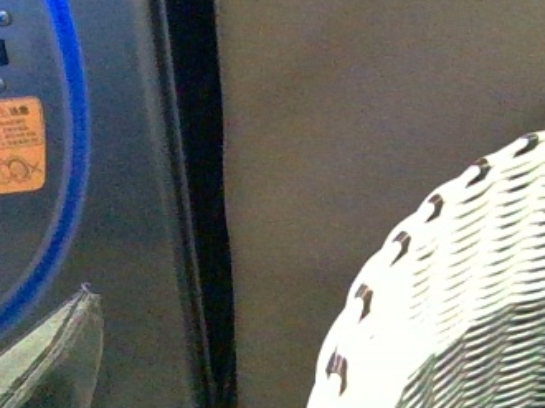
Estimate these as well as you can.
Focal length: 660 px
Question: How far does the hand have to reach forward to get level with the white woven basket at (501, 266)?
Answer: 19.2 centimetres

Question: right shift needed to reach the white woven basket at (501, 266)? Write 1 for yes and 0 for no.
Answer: 1

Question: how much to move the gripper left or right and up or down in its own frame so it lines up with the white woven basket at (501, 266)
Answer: 9.5 centimetres to the right, 15.2 centimetres down

